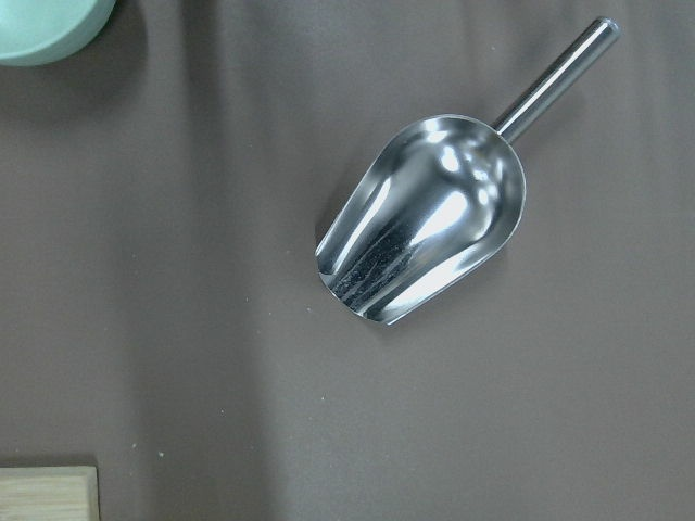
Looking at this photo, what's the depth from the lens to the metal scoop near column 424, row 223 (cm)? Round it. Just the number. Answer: 33
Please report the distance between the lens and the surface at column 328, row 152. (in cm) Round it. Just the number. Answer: 35
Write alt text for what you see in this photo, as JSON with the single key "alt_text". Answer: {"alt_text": "A shiny metal scoop lying on a plain grey-brown surface, with part of a pale green round object at the top left and a pale wooden-looking piece at the bottom left."}
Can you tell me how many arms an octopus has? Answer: An octopus has eight arms.
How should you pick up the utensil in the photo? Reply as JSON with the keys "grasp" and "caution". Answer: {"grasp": "Close the gripper across the narrow cylindrical handle.", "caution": "The smooth metal may slip or rotate, so grip firmly and lift slowly."}
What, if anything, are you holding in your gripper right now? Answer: Nothing that can be seen.
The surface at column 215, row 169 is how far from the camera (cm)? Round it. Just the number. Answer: 35
